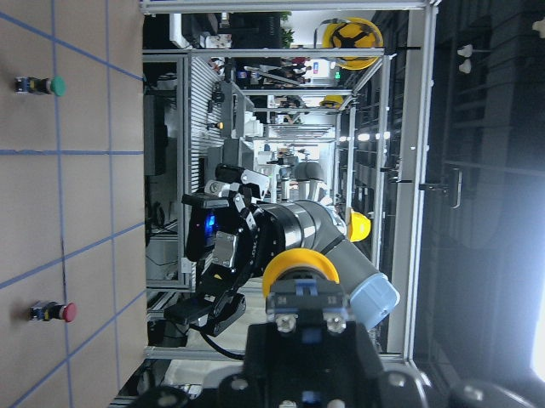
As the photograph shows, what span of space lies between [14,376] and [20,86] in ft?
1.745

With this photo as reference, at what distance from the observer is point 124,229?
3.686ft

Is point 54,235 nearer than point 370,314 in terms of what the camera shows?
No

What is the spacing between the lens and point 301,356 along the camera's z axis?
0.426 ft

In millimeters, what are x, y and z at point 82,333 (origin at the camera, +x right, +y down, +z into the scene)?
(-463, 306, 933)

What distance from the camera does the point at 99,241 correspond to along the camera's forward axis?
1006 mm

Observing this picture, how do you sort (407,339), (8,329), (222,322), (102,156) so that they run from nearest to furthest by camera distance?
(222,322) < (8,329) < (102,156) < (407,339)

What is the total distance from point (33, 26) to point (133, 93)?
41.7cm

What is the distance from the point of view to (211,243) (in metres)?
0.431

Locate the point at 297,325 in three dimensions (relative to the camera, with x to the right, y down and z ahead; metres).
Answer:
(0.006, 0.042, 0.137)

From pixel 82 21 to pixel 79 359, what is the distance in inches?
31.00

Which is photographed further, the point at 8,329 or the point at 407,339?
the point at 407,339

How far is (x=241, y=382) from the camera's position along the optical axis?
11.1cm

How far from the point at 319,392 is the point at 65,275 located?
896 mm

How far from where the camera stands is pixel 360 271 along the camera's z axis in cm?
50.9

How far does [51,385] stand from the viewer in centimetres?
82.5

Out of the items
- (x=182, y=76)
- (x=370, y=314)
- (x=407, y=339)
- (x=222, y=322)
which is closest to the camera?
(x=222, y=322)

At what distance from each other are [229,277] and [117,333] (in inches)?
34.29

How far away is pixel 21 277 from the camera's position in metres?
0.740

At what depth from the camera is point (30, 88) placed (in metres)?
0.732

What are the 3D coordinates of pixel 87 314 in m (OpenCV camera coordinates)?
(-0.460, 0.268, 0.952)

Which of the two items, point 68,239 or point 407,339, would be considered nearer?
point 68,239

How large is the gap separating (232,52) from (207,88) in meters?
0.355
